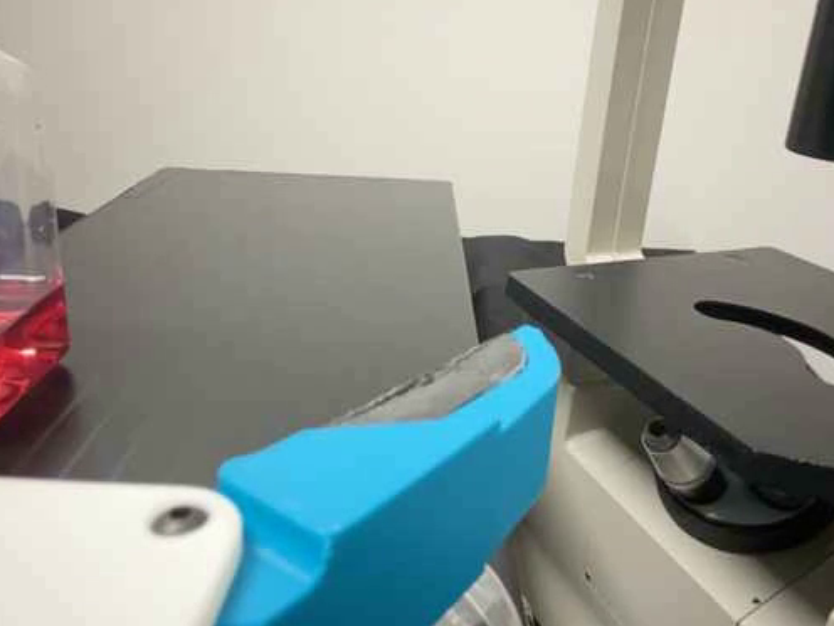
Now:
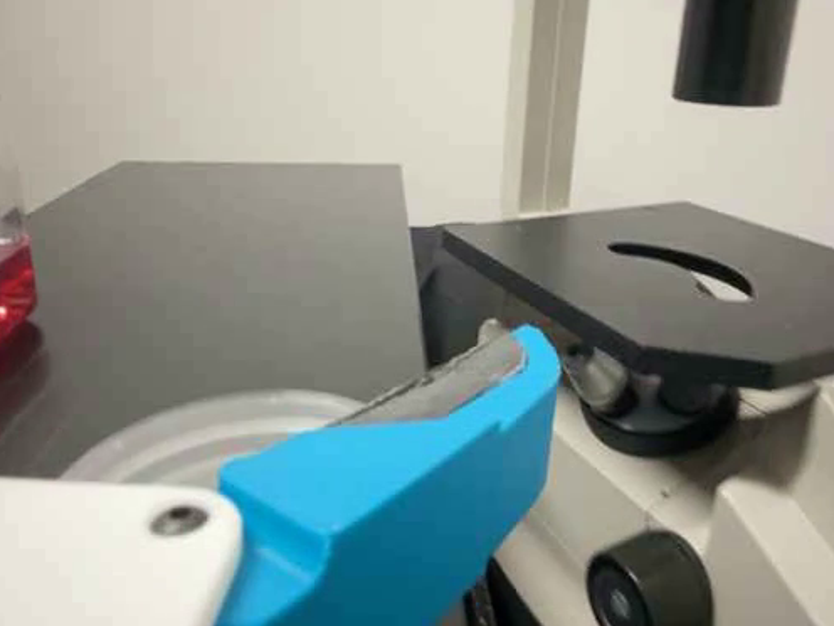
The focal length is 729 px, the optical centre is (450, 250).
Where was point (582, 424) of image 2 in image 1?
[658, 505]
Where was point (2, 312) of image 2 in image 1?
[31, 355]
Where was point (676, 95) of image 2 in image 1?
[791, 146]
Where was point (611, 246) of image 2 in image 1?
[696, 305]
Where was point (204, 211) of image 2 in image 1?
[248, 230]
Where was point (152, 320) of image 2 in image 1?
[192, 368]
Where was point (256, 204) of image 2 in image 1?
[302, 224]
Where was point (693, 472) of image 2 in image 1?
[789, 576]
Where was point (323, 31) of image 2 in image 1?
[373, 33]
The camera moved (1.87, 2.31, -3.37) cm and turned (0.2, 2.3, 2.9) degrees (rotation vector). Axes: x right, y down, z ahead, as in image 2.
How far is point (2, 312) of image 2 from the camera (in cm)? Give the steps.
Match in image 1: (31, 355)
Lens distortion: small
With the camera's turn undone = (31, 355) rotated by (-0.2, -2.3, -2.9) degrees = (-3, 383)
Shift in y = 383 - 312 = 71 px
Pixels from centre = 383 - 250 = 133 px
Depth = (focal length * move down - pixels from centre * move ahead) / shift = (729 * 2.31 - 133 * (-3.37)) / 71 = (1683.99 - (-448.21)) / 71 = 2132.2 / 71 = 30.0 cm
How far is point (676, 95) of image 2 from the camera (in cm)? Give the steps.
Match in image 1: (791, 146)
Lens distortion: small
With the camera's turn undone = (791, 146) rotated by (-0.2, -2.3, -2.9) degrees = (750, 134)
Shift in x = 750 - 676 = 74 px
Pixels from centre = 750 - 450 = 300 px
Depth = (focal length * move right - pixels from centre * move ahead) / shift = (729 * 1.87 - 300 * (-3.37)) / 74 = (1363.23 - (-1011)) / 74 = 2374.23 / 74 = 32.1 cm
